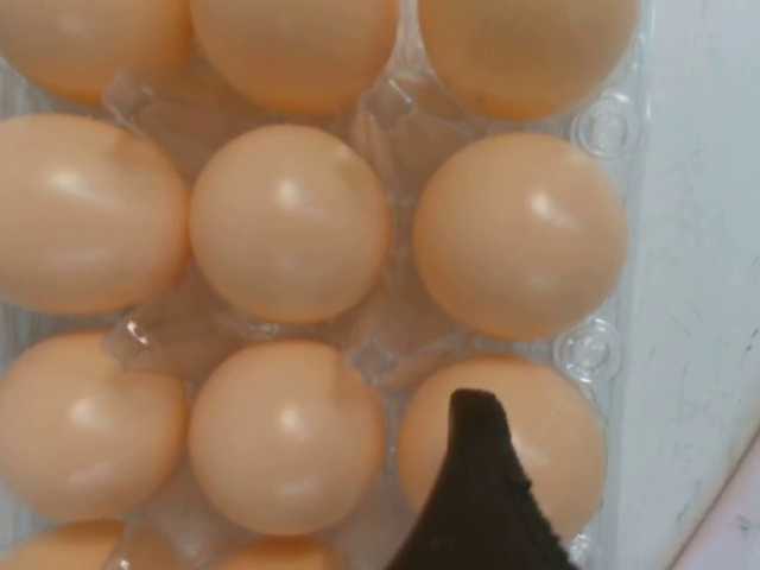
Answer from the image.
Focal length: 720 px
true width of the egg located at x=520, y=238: 4.6 cm
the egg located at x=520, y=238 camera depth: 14.9 cm
